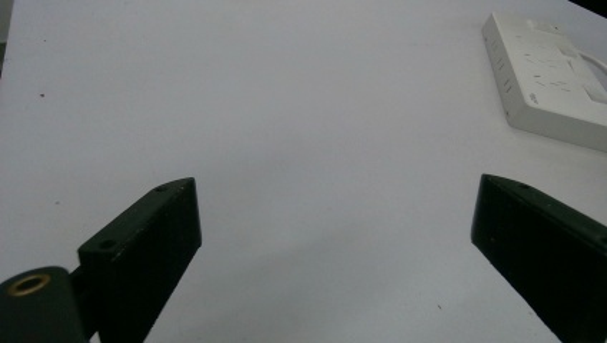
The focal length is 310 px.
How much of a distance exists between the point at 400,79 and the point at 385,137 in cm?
9.0

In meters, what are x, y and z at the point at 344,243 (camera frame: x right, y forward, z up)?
(0.022, 0.172, -0.040)

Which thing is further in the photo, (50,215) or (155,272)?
(50,215)

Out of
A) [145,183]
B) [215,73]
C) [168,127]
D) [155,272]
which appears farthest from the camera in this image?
[215,73]

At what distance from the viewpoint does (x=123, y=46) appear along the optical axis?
0.883 feet

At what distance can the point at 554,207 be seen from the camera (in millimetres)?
72

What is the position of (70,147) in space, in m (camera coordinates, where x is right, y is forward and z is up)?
(-0.144, 0.190, 0.015)

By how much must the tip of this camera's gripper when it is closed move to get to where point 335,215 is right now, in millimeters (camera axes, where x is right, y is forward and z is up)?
(9, 70, -18)

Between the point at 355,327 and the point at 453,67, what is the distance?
28.8 centimetres

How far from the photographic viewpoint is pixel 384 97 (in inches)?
10.65

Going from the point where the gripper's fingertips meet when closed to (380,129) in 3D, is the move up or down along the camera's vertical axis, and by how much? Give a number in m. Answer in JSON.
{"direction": "up", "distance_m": 0.040}

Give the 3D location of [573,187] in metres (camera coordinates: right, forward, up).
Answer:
(0.198, 0.227, -0.012)

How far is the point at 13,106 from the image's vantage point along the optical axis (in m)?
0.206

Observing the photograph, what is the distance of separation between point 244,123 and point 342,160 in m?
0.076

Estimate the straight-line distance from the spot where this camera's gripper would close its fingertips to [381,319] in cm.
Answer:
7.7

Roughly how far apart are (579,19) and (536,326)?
21.68 inches

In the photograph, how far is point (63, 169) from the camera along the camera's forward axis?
179mm

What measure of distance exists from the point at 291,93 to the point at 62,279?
0.219 m

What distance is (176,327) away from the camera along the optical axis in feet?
0.440

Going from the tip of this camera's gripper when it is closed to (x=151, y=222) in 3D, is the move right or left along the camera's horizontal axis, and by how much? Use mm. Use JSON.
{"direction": "left", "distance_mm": 44}

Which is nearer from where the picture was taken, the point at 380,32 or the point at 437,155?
the point at 437,155

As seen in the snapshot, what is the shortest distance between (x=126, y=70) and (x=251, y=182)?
0.151 metres

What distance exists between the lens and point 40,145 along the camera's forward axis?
0.618 ft

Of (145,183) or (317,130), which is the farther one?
(317,130)

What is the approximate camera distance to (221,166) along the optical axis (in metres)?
0.196

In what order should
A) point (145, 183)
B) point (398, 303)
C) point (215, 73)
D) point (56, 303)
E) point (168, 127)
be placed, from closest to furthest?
1. point (56, 303)
2. point (398, 303)
3. point (145, 183)
4. point (168, 127)
5. point (215, 73)

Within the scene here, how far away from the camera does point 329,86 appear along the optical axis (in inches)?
10.65
